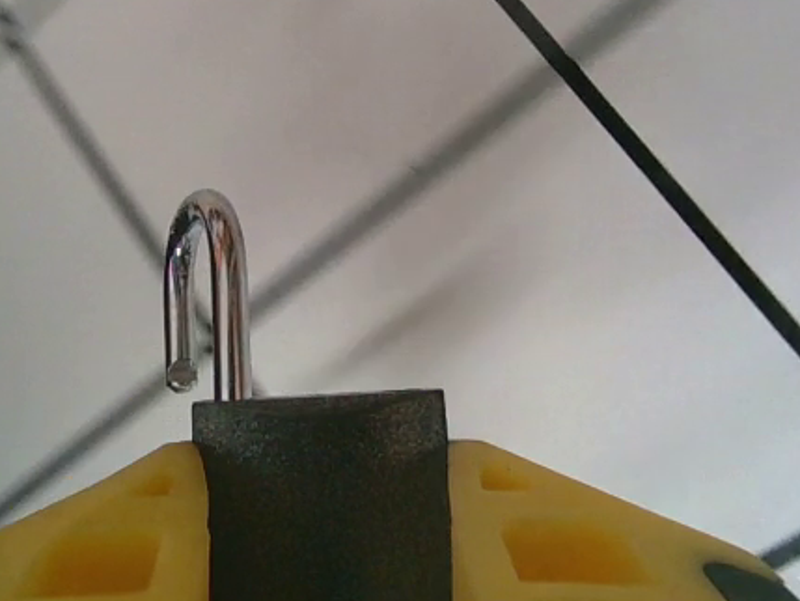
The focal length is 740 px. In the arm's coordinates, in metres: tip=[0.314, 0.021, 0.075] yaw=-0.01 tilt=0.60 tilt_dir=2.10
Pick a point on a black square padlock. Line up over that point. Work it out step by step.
Black square padlock: at (321, 557)
Where the gripper would land: (327, 490)
Error right in the picture ≈ 0.003 m
Error up in the picture ≈ -0.004 m
Picture right, in the arm's axes = (cos(yaw), sin(yaw)) = (cos(-0.01), sin(-0.01)) = (1.000, -0.010)
Picture up, in the arm's axes = (-sin(yaw), cos(yaw)) = (0.010, 1.000)
Move = error right × picture right + error up × picture up = 0.003 × (1.000, -0.010) + (-0.004) × (0.010, 1.000) = (0.003, -0.004) m
New position = tip + move = (0.314, 0.021) + (0.003, -0.004) = (0.317, 0.017) m
Length of the move = √(0.003² + (-0.004)²) = 0.005 m
Lined up to begin with (within 0.02 m)? 0.005 < 0.02, so yes
